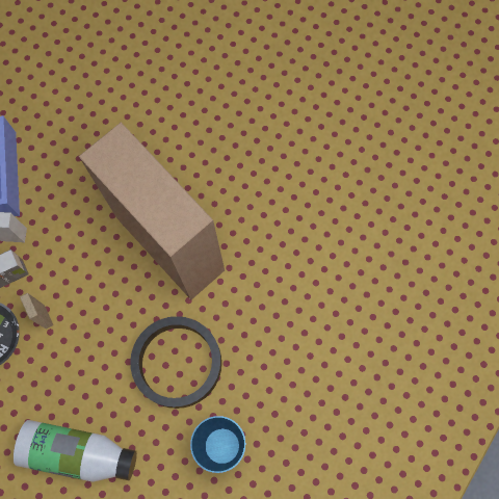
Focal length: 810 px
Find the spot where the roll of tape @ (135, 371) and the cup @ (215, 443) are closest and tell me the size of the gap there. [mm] 31 mm.
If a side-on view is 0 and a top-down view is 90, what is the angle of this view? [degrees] 75°.
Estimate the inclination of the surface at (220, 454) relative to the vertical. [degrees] 90°.
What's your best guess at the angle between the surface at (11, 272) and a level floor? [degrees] 88°.
